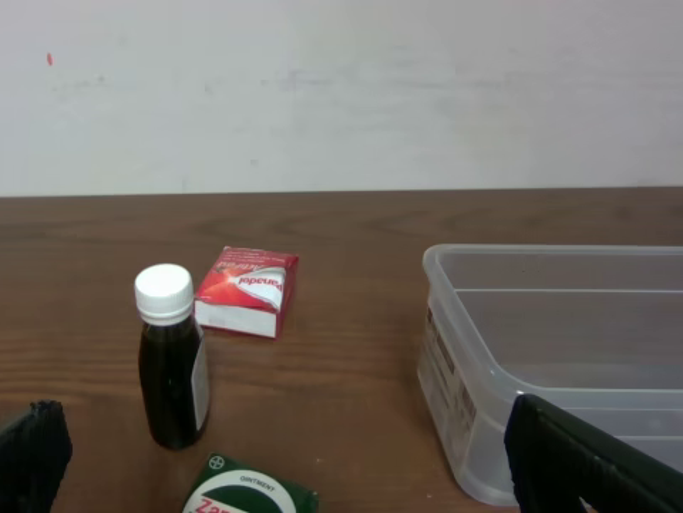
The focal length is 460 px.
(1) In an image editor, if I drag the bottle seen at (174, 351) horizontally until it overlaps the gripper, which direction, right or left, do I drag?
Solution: Right.
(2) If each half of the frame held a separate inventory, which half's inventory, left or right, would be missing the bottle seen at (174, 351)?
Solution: Right.
